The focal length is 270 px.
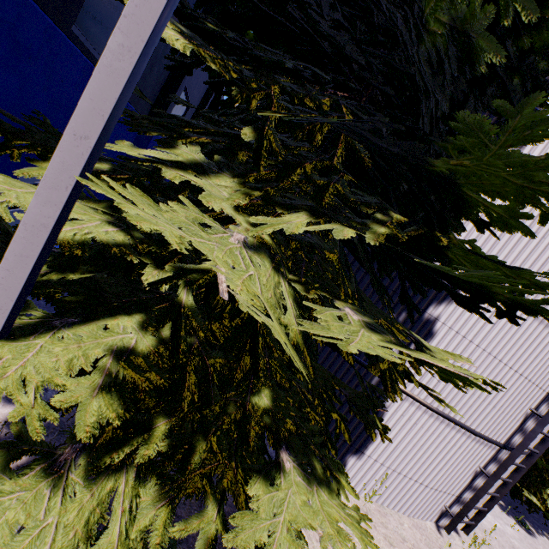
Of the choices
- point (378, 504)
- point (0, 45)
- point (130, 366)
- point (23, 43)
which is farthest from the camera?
point (378, 504)

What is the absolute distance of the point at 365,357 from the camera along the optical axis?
626 centimetres

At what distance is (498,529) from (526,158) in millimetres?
13006

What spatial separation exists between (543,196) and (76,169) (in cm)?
358

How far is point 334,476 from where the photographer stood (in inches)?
127

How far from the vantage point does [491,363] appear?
6.20 meters

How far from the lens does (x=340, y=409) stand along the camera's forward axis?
21.1 ft

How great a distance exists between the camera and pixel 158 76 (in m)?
9.66

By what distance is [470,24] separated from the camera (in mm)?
2100

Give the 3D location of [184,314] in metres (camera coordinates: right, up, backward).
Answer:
(-0.92, -0.41, -2.82)

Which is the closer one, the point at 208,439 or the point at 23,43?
the point at 208,439

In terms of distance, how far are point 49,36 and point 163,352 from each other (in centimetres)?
545

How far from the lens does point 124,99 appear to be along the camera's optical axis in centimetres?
188

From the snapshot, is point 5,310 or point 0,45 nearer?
point 5,310

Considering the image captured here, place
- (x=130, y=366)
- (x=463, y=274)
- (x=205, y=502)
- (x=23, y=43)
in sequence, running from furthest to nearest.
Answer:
1. (x=23, y=43)
2. (x=205, y=502)
3. (x=130, y=366)
4. (x=463, y=274)

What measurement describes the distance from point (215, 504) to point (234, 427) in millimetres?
972

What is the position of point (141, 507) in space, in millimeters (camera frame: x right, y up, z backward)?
(-1369, -2406, -2836)

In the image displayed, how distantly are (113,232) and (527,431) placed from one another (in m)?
10.5

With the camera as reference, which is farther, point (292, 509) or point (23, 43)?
point (23, 43)

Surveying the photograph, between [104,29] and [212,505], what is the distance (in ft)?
28.8

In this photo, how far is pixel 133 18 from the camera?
1.69 meters

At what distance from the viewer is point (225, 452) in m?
2.71

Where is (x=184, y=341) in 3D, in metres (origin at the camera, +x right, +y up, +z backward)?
(-0.88, -0.66, -2.69)
